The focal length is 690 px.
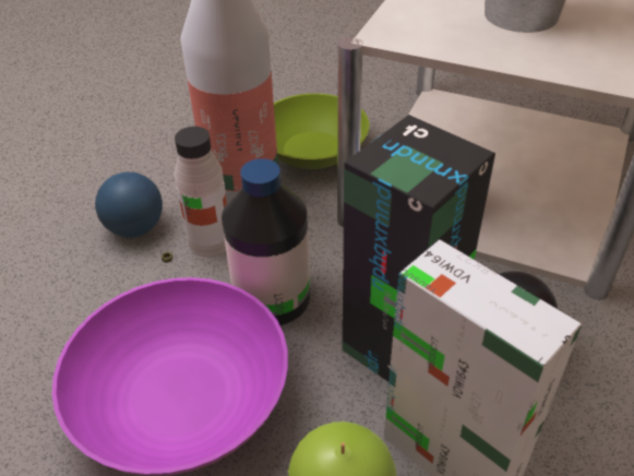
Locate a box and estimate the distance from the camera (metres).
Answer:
[402, 221], 0.436 metres

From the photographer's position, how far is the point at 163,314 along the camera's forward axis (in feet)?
1.92

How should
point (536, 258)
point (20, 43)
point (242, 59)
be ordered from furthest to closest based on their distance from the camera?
point (20, 43) → point (536, 258) → point (242, 59)

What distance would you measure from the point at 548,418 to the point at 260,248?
25.6 centimetres

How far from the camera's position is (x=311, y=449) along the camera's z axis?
1.478 ft

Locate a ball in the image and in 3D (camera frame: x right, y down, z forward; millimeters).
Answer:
(129, 204), at (-175, -31, 641)

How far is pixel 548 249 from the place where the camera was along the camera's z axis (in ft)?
2.14

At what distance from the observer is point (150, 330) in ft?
1.91

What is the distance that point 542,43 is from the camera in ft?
1.81

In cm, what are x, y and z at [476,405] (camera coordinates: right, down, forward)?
(9.4, 9.9, 41.1)

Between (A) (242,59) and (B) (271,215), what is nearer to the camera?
(B) (271,215)

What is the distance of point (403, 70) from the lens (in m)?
0.90

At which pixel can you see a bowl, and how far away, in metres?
(309, 130), 0.801 metres

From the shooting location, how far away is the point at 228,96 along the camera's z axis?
596mm

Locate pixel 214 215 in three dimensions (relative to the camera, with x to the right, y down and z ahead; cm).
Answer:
(-9.4, -2.0, 63.1)

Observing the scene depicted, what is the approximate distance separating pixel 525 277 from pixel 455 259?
0.556 feet

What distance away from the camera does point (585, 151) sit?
0.76 meters

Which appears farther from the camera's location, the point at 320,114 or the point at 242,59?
the point at 320,114

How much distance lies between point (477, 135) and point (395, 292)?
0.36 meters

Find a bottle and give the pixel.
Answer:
(200,191)

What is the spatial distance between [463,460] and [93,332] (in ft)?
0.99
